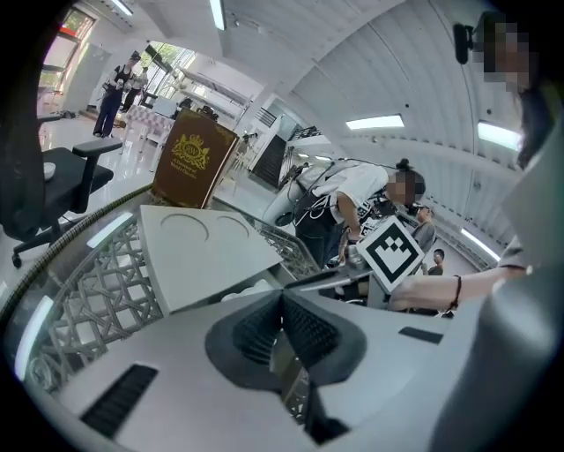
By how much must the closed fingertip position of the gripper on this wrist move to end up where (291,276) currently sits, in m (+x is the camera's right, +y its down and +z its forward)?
(0.016, 0.063, 0.179)

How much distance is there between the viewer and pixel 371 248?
137 millimetres

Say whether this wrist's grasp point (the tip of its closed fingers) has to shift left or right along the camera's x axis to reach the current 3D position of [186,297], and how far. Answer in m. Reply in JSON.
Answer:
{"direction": "left", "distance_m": 0.108}

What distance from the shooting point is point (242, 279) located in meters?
0.19

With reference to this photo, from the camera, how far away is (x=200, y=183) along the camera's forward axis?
11.16 inches

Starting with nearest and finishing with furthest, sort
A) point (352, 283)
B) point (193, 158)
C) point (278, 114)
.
1. point (352, 283)
2. point (193, 158)
3. point (278, 114)

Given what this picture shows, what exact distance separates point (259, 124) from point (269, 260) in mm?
7598

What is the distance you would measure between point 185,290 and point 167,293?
2.0cm

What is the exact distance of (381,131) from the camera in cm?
195.2

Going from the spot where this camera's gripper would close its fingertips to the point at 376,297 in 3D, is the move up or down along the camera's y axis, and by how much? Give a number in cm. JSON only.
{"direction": "down", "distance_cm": 2.9}

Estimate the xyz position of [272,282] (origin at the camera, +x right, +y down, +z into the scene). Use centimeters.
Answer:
(-1.8, 13.2, 29.0)

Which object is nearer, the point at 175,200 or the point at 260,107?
the point at 175,200

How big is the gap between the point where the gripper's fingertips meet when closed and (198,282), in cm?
11.1

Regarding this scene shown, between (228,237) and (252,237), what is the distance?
66mm

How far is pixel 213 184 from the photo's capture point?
304 mm

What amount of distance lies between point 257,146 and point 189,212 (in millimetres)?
6279

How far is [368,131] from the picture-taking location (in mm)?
2248

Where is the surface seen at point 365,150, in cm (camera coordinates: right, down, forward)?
(220.7, -195.2, 287.1)

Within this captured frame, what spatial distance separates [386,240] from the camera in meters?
0.13

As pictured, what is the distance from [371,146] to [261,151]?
4189 mm

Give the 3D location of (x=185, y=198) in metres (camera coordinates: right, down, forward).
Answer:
(-0.240, -0.068, 0.292)

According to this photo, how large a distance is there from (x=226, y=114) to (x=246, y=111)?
480mm

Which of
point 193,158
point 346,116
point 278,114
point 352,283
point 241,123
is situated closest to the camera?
point 352,283

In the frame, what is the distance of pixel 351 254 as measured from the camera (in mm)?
190

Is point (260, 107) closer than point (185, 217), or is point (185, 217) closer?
point (185, 217)

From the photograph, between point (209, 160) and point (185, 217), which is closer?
point (185, 217)

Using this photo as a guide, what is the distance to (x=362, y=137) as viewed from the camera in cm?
254.7
